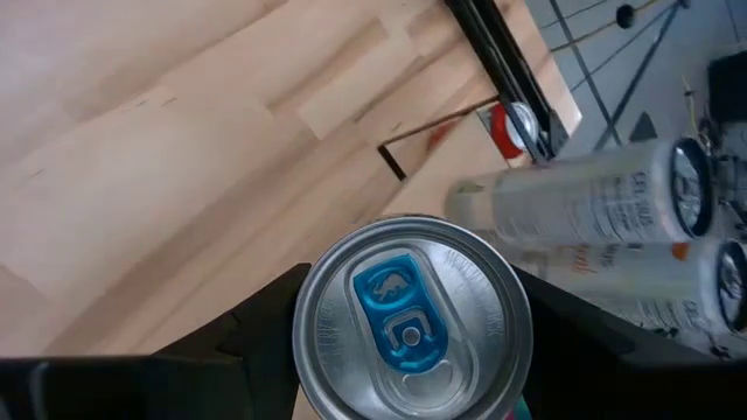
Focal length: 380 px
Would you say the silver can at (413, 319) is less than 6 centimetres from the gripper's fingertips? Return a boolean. true
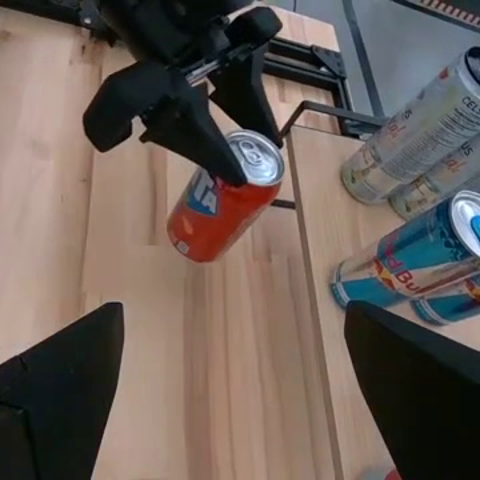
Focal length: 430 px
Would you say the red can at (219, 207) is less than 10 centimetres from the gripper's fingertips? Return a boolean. false
